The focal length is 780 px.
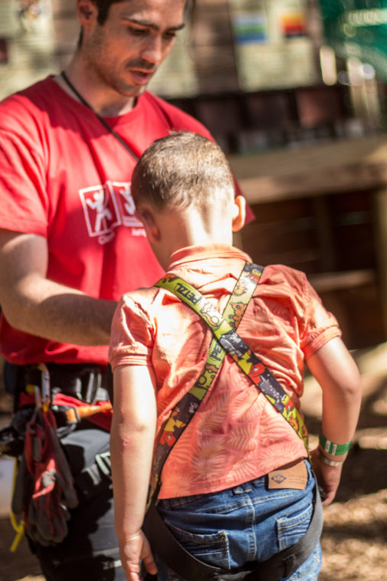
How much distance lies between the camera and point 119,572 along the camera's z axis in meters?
1.80

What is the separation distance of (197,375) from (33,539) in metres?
0.69

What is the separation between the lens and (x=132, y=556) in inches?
59.8

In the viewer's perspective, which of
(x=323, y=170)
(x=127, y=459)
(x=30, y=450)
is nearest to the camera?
(x=127, y=459)

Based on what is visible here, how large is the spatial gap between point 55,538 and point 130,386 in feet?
1.72

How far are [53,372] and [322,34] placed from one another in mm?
5036

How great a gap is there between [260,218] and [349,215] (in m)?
0.66

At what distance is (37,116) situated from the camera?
184cm

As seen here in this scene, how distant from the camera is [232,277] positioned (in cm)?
156

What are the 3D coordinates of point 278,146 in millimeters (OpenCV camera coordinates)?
(588, -993, 5400)

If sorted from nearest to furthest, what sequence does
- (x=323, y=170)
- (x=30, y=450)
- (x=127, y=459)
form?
(x=127, y=459), (x=30, y=450), (x=323, y=170)

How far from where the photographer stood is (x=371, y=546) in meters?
3.60

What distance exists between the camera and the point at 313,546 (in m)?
1.64

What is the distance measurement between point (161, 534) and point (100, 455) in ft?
1.17

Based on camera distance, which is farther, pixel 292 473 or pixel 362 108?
pixel 362 108

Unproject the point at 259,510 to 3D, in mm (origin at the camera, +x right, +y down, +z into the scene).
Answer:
(128, 429, 1551)

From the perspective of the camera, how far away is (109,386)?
63.9 inches

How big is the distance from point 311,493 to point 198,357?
40 cm

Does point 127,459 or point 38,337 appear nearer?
point 127,459

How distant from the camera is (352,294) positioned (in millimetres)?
5689

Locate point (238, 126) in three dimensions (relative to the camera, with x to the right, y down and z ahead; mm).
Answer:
(331, -1198, 5708)

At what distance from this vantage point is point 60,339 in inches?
67.0
